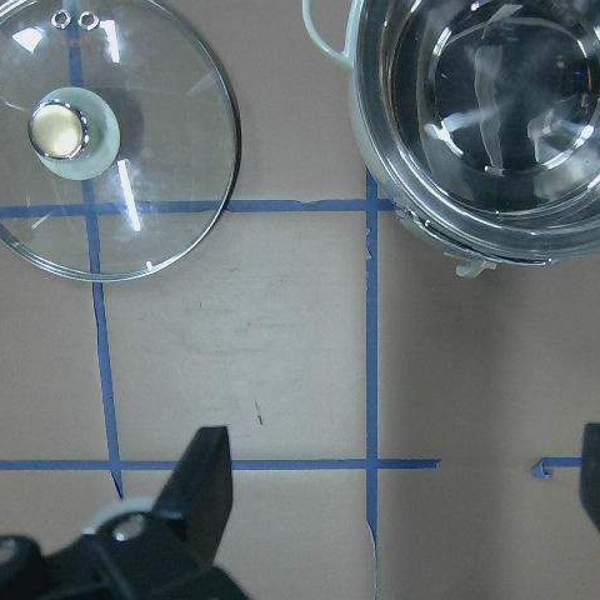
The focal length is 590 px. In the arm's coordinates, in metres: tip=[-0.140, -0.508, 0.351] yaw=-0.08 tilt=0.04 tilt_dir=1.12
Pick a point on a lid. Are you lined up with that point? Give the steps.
Lid: pixel (95, 140)
Where the gripper would land: (380, 272)
Gap right in the picture: about -0.212 m
Gap up in the picture: about 0.110 m
Picture right, in the arm's axes = (cos(yaw), sin(yaw)) = (cos(-0.08), sin(-0.08)) = (0.997, -0.080)
Picture up, in the arm's axes = (-sin(yaw), cos(yaw)) = (0.080, 0.997)
Move = gap right * picture right + gap up * picture up = -0.212 * (0.997, -0.080) + 0.110 * (0.080, 0.997) = (-0.203, 0.127) m
Goal = tip + move = (-0.140, -0.508) + (-0.203, 0.127) = (-0.343, -0.381) m
Length of the move = sqrt((-0.203)^2 + 0.127^2) = 0.239 m
Lined up (within 0.02 m)? 0.239 >= 0.02, so no
